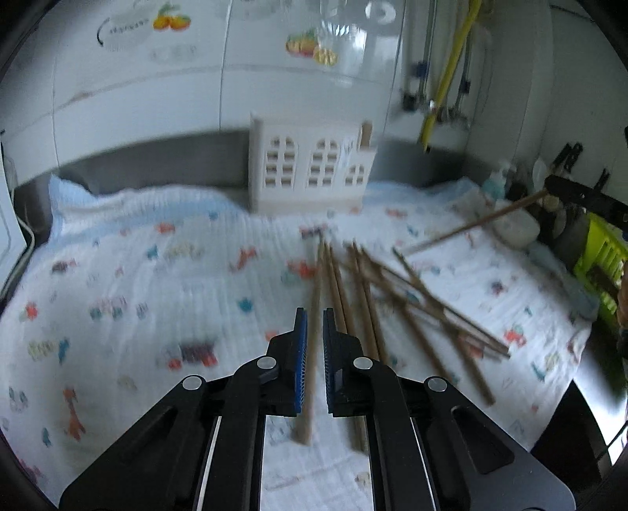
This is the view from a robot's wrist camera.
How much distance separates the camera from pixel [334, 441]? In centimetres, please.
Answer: 12.9 cm.
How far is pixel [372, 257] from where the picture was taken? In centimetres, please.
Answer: 29.8 cm.
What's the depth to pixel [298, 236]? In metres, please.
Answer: 0.313 m.
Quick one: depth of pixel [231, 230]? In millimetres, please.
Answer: 304 mm.
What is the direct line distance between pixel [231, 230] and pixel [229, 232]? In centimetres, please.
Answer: 0.4 cm.
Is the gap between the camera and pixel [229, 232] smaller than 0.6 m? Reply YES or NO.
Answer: YES.
